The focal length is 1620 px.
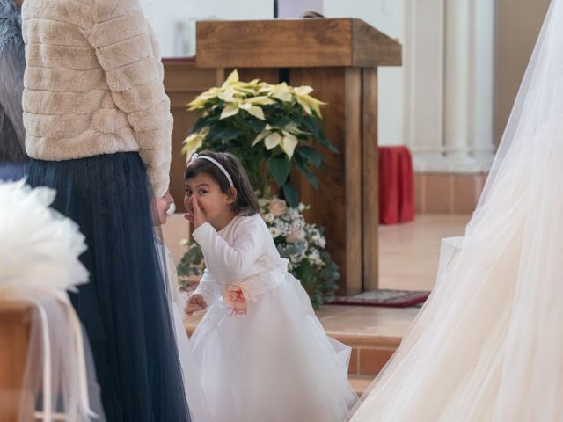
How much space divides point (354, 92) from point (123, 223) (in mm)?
3356

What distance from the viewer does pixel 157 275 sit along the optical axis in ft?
14.0

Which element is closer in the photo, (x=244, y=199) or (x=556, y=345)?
(x=556, y=345)

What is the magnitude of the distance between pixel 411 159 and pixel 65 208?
9534 mm

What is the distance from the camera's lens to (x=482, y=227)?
4.54 m

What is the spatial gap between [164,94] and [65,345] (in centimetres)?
199

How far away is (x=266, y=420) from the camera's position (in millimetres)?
5149

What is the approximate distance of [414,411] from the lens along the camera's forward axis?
4221 millimetres

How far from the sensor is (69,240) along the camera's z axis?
237 centimetres

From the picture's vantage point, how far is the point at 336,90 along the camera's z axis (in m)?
7.32

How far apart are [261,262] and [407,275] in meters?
3.66

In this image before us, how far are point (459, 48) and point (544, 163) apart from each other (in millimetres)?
10007

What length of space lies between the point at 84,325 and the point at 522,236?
1.20 meters

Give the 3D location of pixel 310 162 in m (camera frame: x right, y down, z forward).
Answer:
(0.13, -0.21, 6.95)

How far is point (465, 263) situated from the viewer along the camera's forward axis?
452 centimetres

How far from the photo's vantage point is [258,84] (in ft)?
22.6

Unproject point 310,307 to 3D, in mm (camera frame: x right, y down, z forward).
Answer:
(95, 319, 5374)

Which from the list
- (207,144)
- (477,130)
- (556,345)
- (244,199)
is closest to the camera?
(556,345)

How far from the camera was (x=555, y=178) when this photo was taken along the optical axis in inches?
167

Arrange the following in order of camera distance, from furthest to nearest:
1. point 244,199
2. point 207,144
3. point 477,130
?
point 477,130 > point 207,144 > point 244,199

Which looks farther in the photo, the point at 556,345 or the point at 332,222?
the point at 332,222

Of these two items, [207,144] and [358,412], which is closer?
[358,412]

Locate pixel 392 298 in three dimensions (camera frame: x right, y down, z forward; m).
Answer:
(0.51, 0.40, 7.48)
